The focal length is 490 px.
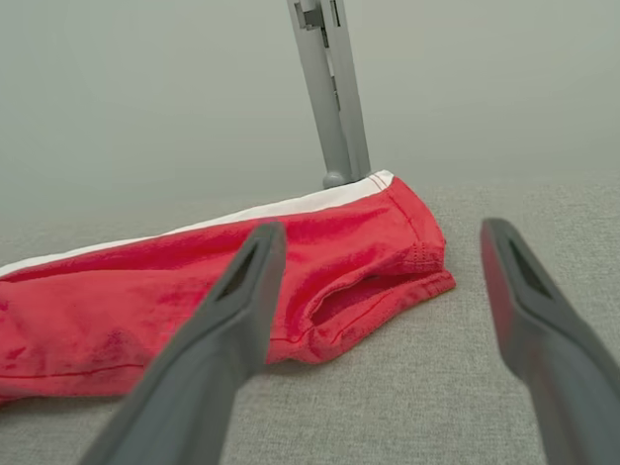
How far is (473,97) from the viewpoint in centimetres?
67.1

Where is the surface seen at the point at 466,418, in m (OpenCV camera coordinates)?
(0.074, 0.087, 0.228)

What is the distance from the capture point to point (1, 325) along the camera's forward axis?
296 mm

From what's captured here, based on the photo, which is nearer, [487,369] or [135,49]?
[487,369]

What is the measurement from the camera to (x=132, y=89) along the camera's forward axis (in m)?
0.814

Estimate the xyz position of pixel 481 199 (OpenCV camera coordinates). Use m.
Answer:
(0.144, -0.027, 0.396)

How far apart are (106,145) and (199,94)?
216mm

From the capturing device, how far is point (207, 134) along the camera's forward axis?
82.6 centimetres

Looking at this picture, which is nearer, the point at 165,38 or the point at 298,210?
the point at 298,210

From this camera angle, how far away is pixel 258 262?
0.317ft

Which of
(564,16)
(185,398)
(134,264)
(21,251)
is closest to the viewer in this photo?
(185,398)

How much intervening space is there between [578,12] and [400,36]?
234mm

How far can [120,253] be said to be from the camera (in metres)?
0.358

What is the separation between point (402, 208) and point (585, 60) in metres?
0.435

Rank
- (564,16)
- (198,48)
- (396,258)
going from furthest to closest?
1. (198,48)
2. (564,16)
3. (396,258)

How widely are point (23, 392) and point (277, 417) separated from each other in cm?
13.9

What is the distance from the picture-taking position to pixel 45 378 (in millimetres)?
278

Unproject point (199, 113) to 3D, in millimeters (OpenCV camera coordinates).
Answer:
(-179, -195, 808)

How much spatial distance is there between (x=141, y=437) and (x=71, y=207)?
3.332 feet

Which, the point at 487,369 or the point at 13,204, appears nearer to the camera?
the point at 487,369

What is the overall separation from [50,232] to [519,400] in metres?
0.470

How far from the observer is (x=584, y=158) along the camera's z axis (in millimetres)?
675

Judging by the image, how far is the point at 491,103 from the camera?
66.8 cm
